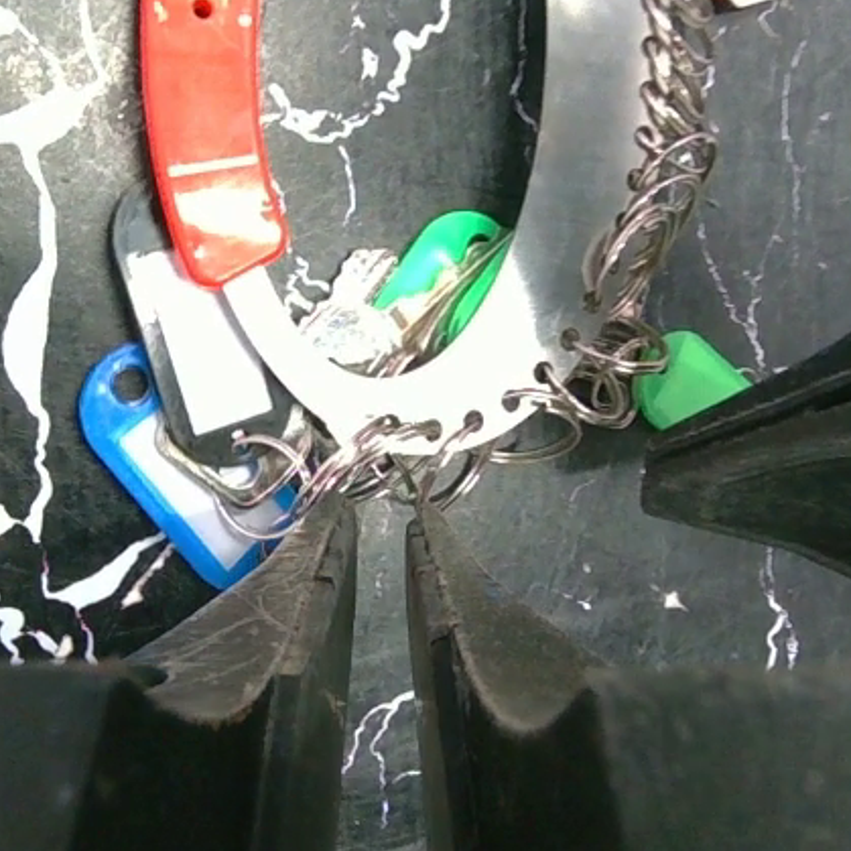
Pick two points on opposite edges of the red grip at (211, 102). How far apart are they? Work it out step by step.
Actual size ≈ 1.8 cm
Endpoints: (143, 106), (259, 100)
Size in pixels = sqrt((259 - 143)^2 + (106 - 100)^2) = 116 px
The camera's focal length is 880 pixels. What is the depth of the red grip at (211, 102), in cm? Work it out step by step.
Depth = focal length * actual size / size in pixels = 880 * 1.8 / 116 = 13.7 cm
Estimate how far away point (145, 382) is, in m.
0.145
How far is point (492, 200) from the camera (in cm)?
16.6
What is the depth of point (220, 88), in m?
0.135
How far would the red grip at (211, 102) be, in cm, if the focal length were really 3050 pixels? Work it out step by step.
Depth = focal length * actual size / size in pixels = 3050 * 1.8 / 116 = 47.3 cm
